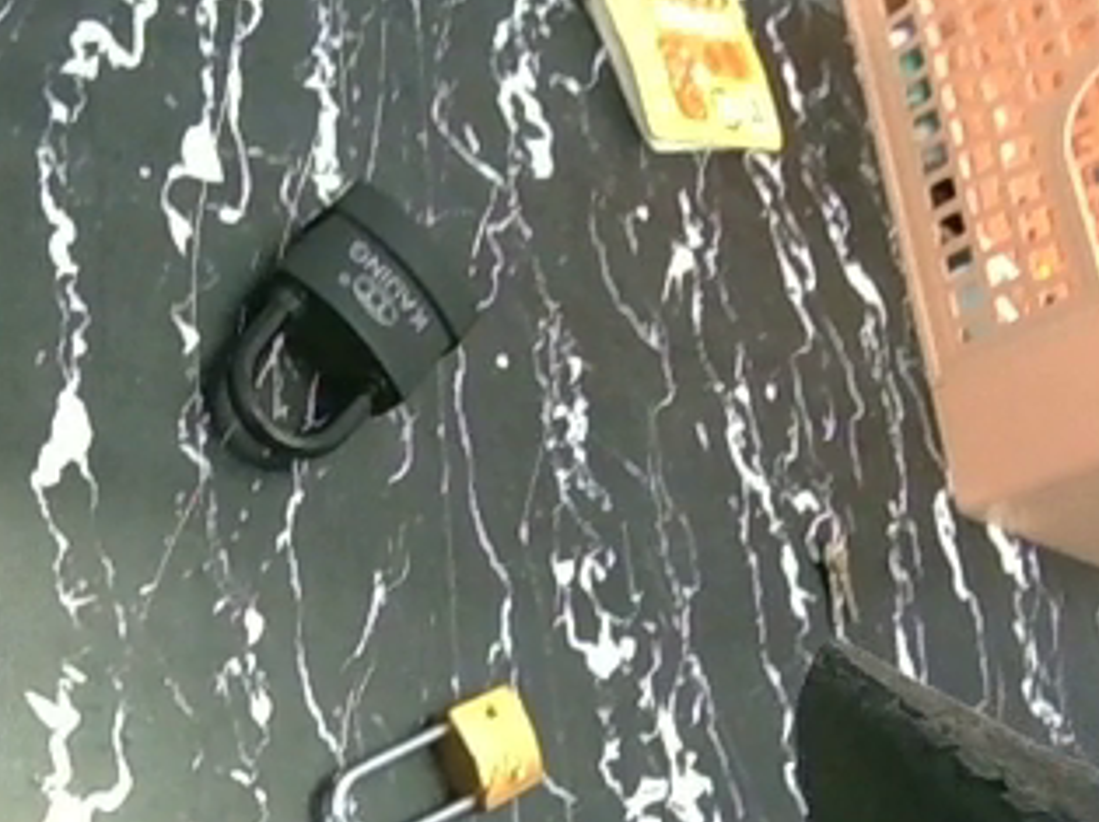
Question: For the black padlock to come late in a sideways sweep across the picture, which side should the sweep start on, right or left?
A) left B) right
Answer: B

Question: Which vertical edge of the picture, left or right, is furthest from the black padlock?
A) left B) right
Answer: B

